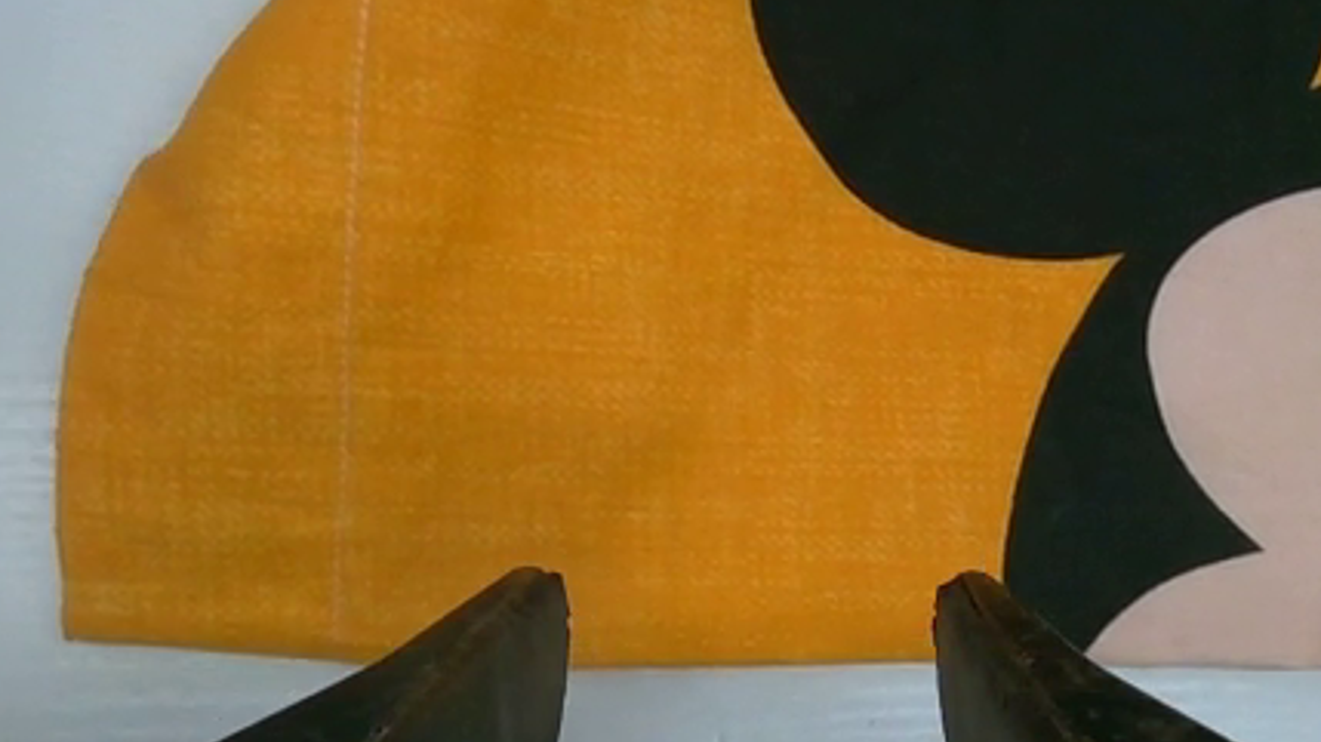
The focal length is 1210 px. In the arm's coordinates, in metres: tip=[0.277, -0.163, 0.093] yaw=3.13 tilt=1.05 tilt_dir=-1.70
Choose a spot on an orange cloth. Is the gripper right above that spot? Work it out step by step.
Orange cloth: pixel (491, 278)
Spot straight below the gripper: (682, 617)
Gap right in the picture ≈ -0.038 m
Gap up in the picture ≈ 0.064 m
Picture right, in the arm's axes = (cos(yaw), sin(yaw)) = (cos(3.13), sin(3.13)) = (-1.000, 0.012)
Picture up, in the arm's axes = (-sin(yaw), cos(yaw)) = (-0.012, -1.000)
Move = gap right × picture right + gap up × picture up = -0.038 × (-1.000, 0.012) + 0.064 × (-0.012, -1.000) = (0.037, -0.064) m
New position = tip + move = (0.277, -0.163) + (0.037, -0.064) = (0.314, -0.227) m
Length of the move = √(0.037² + (-0.064)²) = 0.074 m
Lined up (within 0.02 m)? 0.074 ≥ 0.02, so no
